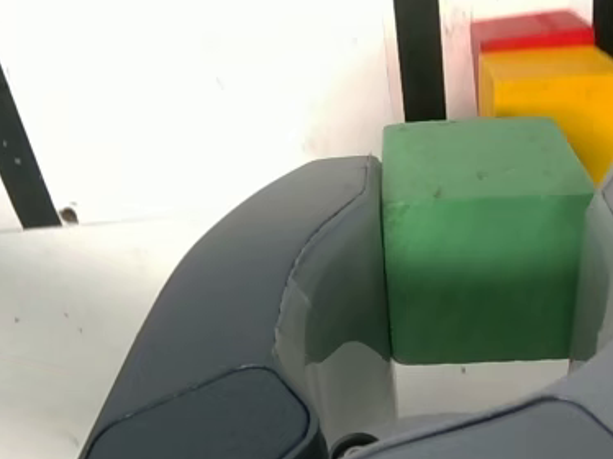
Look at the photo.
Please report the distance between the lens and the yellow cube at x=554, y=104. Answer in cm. approximately 18.5 centimeters
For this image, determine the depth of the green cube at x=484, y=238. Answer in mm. approximately 109 millimeters
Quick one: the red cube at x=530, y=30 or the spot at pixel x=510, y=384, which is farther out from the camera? the spot at pixel x=510, y=384
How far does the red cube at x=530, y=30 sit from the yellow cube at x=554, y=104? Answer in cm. approximately 5.1 centimeters
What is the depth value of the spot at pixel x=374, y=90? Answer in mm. approximately 272 millimeters
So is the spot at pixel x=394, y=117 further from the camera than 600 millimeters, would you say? no
